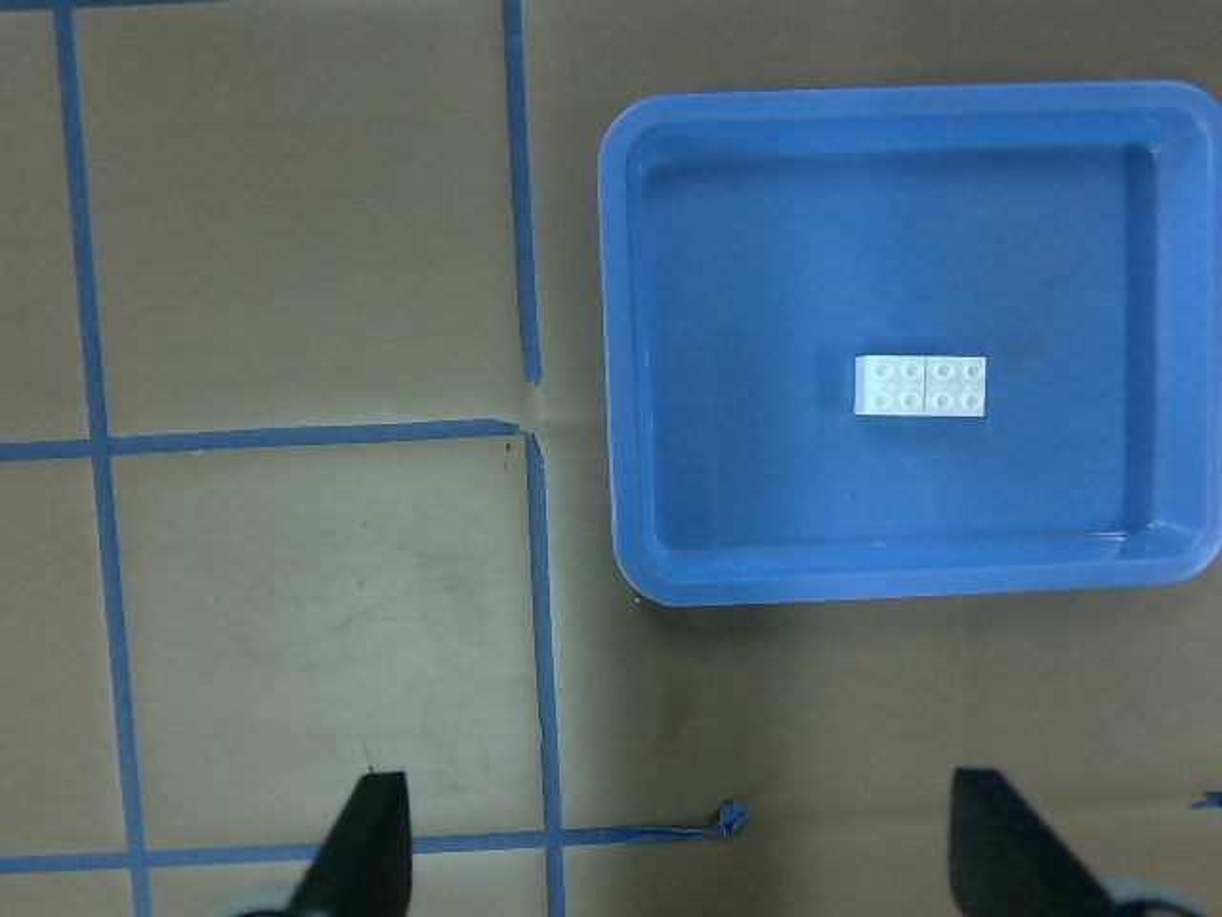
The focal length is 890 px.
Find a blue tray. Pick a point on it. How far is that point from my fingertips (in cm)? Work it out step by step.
Where the fingertips would meet: at (684, 779), depth ≈ 16.0 cm
Blue tray: at (1028, 228), depth ≈ 48.9 cm
Ahead = object depth − fingertip depth = 48.9 − 16.0 = 32.9 cm
Right of the fingertips ≈ 21.6 cm
Down from the fingertips ≈ -18.7 cm
Distance = √(ahead² + right² + down²) = √(32.9² + 21.6² + (-18.7)²) = 43.6 cm
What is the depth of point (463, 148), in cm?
48.2
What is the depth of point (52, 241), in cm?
48.1
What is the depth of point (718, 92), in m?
0.482
